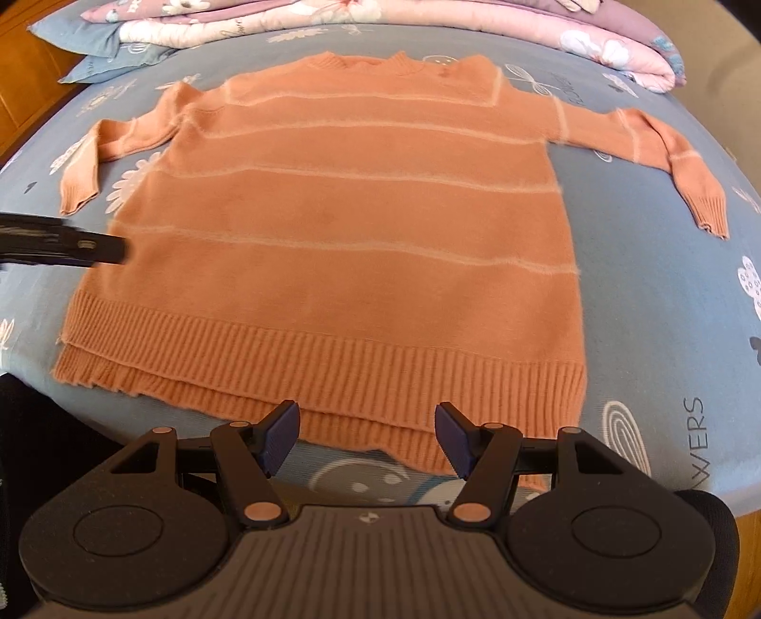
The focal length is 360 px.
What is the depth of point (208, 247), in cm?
27.1
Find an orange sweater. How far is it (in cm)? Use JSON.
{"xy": [350, 237], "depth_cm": 27.0}
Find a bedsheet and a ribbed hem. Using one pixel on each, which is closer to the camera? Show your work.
Bedsheet: at (669, 295), depth: about 24.6 cm
Ribbed hem: at (363, 394), depth: about 21.7 cm
Depths: 21.7 < 24.6
Closer: ribbed hem
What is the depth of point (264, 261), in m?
0.264
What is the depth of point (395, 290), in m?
0.248
